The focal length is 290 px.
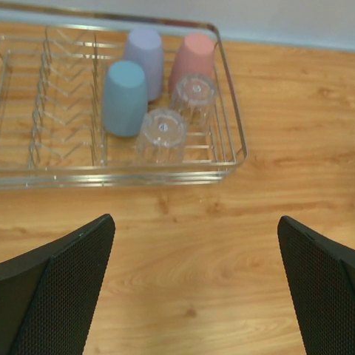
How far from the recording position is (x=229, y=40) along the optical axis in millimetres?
700

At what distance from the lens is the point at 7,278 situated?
0.067 metres

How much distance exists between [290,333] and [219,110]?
0.422 m

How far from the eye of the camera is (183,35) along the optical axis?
2.240ft

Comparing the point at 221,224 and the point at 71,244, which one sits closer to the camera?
the point at 71,244

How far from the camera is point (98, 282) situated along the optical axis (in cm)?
12.7

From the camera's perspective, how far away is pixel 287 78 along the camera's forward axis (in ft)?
2.191

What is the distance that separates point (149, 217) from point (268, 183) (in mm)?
230

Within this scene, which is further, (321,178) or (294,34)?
(294,34)

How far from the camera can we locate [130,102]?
16.99 inches

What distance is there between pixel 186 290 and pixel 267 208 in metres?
0.201

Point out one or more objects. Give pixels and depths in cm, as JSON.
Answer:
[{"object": "tumbler", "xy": [162, 133], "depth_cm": 40.5}, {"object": "blue cup", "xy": [124, 97], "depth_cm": 42.4}, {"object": "rack", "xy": [23, 111], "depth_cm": 52.2}]

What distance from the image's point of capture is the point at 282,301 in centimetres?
43.4

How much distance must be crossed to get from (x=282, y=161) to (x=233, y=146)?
0.345 feet

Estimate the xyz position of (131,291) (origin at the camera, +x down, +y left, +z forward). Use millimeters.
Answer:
(163, 65, 414)

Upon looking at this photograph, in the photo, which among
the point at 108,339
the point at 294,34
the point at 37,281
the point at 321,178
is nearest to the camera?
the point at 37,281

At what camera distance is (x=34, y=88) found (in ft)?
1.794

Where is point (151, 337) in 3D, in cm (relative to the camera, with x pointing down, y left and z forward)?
(21.8, 3.4, 39.1)
